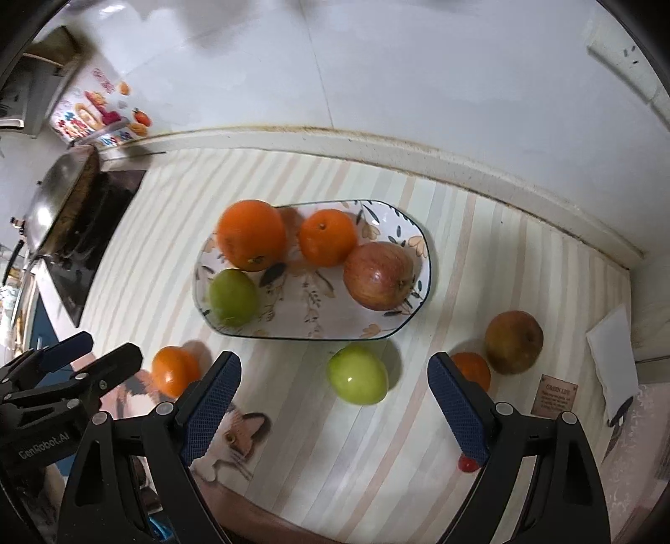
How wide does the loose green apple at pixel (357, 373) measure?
5.1 cm

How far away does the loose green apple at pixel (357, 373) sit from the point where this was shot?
21.4 cm

